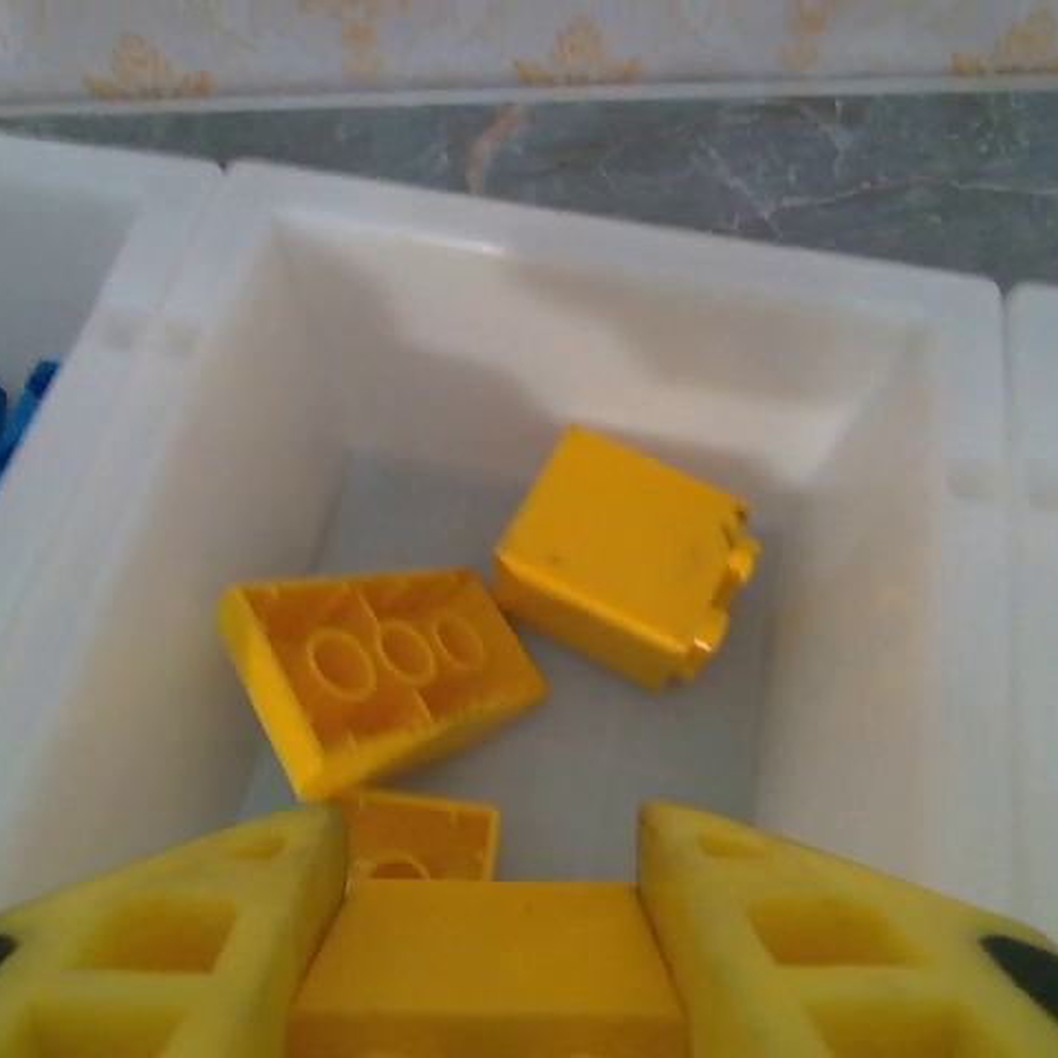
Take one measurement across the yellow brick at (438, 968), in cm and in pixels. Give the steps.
True span ≈ 3.0 cm
Endpoints: (311, 968), (666, 968)
Apparent span = 666 − 311 = 355 px
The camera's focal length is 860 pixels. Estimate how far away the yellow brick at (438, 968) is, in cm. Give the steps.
Depth = focal length × true span ÷ apparent span = 860 × 3.0 ÷ 355 = 7.3 cm
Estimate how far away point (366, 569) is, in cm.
18.8
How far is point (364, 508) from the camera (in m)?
0.19
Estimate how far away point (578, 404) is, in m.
0.16
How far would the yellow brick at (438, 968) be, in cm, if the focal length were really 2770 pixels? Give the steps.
Depth = focal length × true span ÷ apparent span = 2770 × 3.0 ÷ 355 = 23.4 cm
